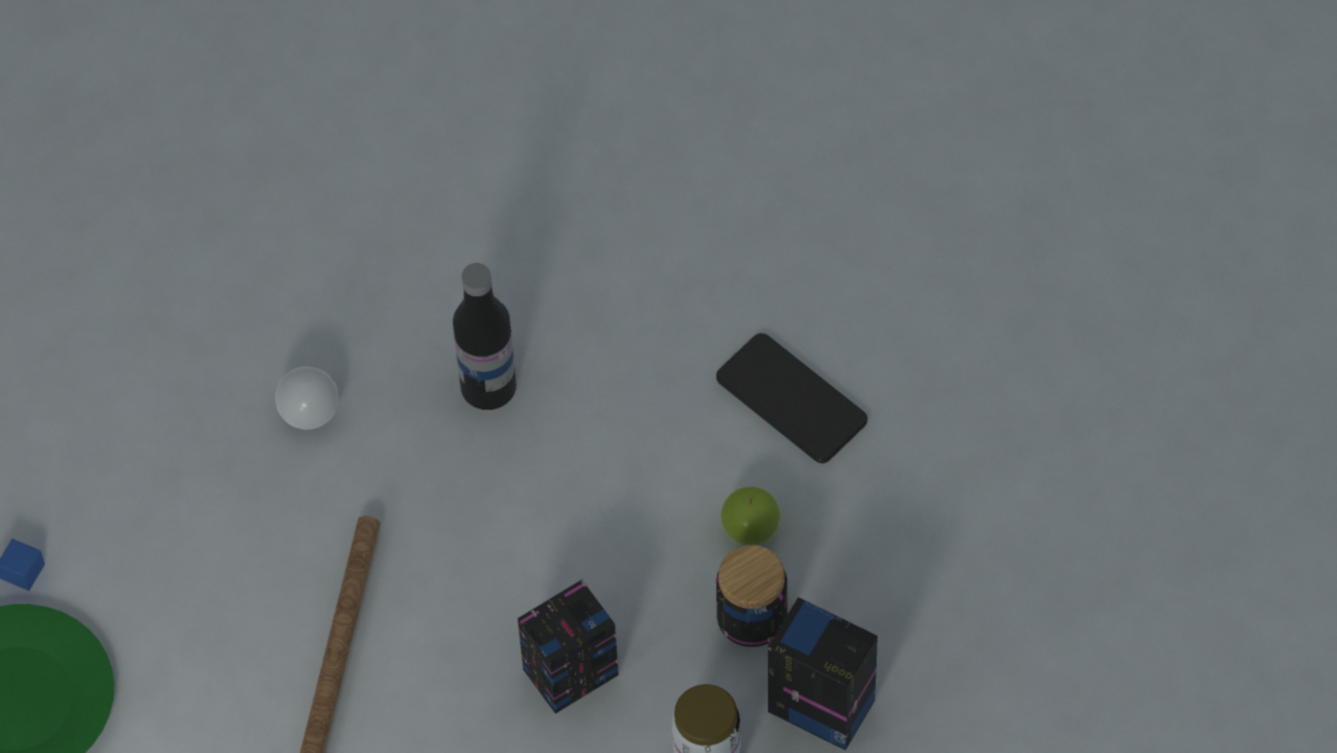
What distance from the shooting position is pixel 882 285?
5.087m

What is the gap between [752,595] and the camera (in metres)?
4.794

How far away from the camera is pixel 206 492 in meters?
4.981

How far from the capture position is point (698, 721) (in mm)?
4712

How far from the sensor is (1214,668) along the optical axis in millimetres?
4855

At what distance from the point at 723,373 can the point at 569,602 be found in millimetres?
380

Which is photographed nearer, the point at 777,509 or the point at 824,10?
the point at 777,509

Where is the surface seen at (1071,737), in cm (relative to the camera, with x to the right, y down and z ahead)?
(41.1, 36.8, 482.1)

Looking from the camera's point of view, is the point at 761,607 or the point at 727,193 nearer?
the point at 761,607

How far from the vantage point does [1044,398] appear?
16.452 feet

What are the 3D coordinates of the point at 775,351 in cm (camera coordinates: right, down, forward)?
(11.5, -2.7, 504.1)

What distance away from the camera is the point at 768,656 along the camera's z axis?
4726 millimetres

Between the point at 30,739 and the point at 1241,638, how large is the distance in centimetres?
125.0

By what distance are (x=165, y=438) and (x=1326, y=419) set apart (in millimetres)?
1231

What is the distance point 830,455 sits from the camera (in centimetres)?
497.8

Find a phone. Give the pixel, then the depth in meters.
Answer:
[792, 398], 5.012 meters

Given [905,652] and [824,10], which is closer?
[905,652]

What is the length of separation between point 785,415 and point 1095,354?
341 millimetres
